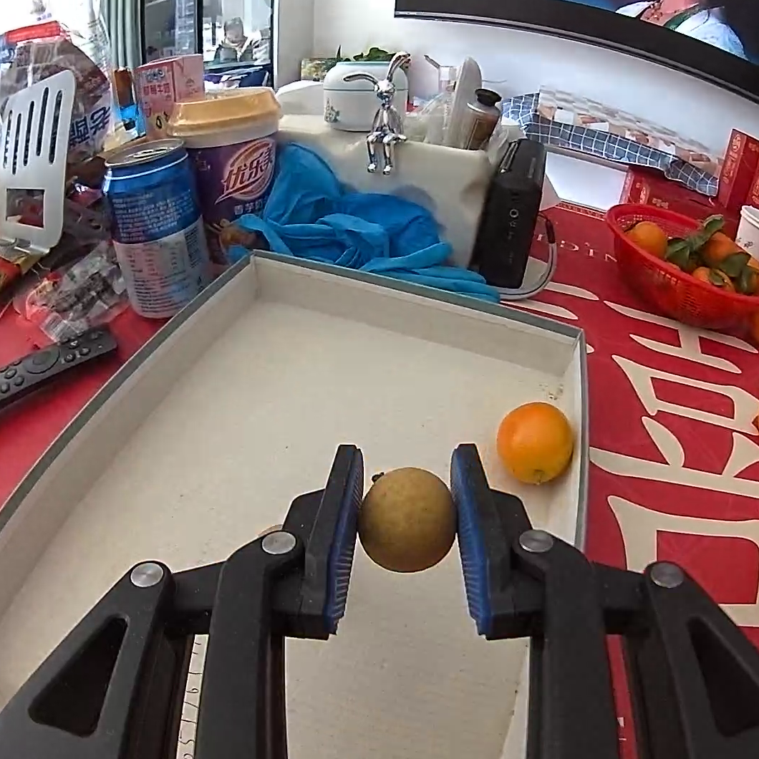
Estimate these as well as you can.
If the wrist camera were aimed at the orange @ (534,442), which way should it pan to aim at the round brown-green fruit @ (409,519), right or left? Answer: left
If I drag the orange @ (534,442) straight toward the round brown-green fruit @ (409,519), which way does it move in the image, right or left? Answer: left
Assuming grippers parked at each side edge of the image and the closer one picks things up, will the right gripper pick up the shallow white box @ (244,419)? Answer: no
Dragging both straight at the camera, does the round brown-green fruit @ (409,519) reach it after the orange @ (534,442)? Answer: no
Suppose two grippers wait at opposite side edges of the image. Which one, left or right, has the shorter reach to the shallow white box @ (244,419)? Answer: left
